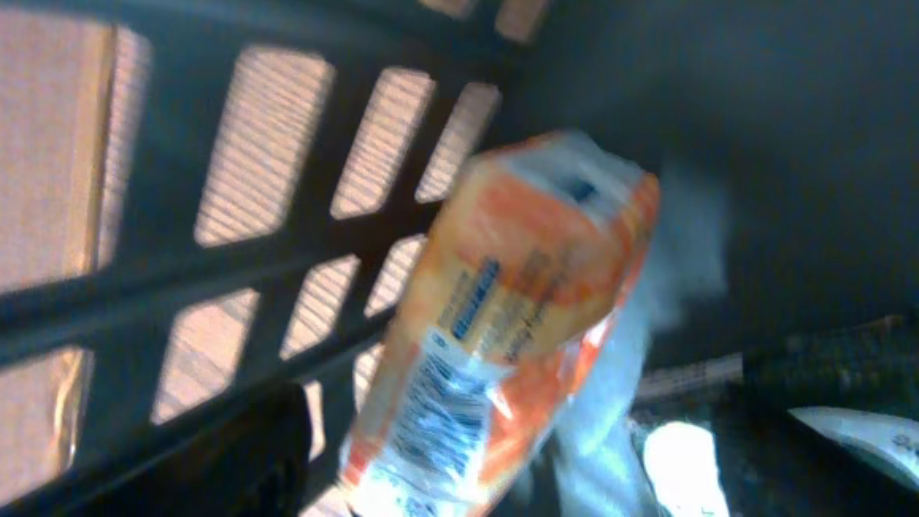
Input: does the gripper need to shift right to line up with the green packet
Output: yes
